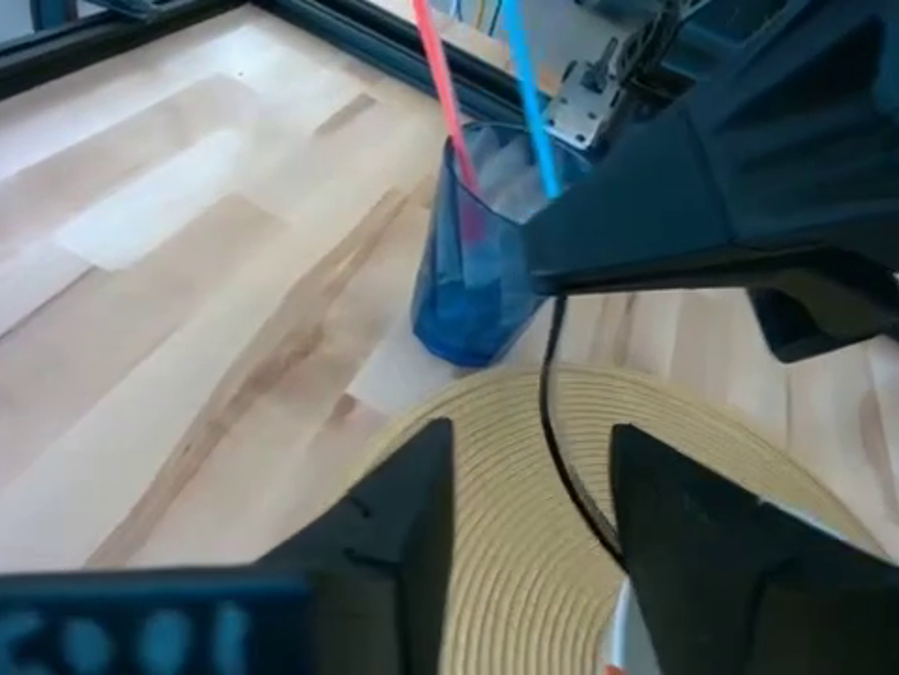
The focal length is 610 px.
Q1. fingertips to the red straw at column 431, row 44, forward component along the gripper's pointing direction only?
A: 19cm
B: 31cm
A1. A

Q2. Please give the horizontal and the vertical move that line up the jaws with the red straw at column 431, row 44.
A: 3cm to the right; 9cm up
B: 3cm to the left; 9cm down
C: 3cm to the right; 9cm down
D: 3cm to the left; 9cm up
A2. D

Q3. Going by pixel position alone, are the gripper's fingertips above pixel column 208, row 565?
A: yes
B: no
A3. A

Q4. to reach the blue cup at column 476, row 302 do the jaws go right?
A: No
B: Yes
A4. A

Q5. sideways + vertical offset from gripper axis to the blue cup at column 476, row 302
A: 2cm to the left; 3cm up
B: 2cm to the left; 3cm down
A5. B

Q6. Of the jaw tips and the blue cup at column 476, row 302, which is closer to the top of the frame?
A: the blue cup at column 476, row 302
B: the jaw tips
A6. A

